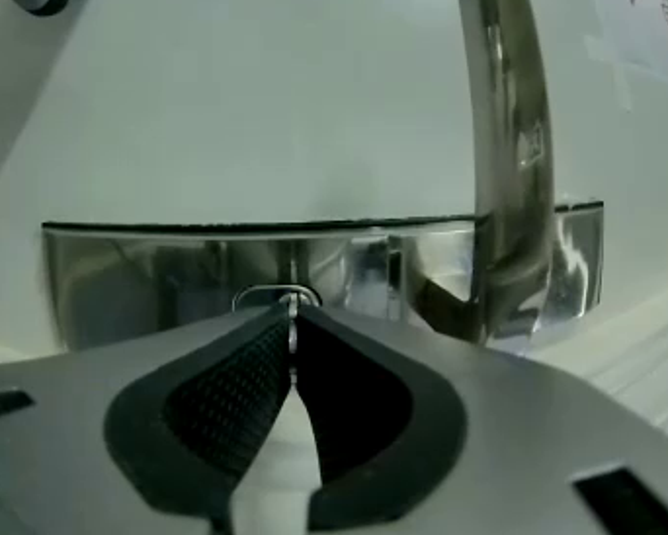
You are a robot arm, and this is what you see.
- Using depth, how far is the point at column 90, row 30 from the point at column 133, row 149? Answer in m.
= 0.068
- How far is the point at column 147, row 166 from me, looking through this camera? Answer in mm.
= 108
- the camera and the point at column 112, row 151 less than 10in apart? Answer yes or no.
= yes
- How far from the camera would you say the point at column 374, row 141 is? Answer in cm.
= 12.0
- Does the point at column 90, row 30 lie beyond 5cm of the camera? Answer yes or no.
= yes
